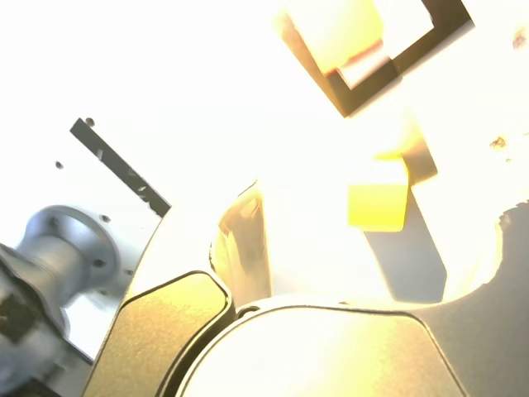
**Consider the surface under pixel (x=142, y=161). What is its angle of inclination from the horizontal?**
roughly 0 degrees

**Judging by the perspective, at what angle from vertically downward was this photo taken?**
roughly 30 degrees

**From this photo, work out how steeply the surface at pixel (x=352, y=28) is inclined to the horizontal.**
roughly 1 degree

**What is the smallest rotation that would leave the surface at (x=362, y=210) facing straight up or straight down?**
roughly 8 degrees

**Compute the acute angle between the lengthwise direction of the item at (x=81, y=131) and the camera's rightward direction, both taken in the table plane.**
roughly 46 degrees

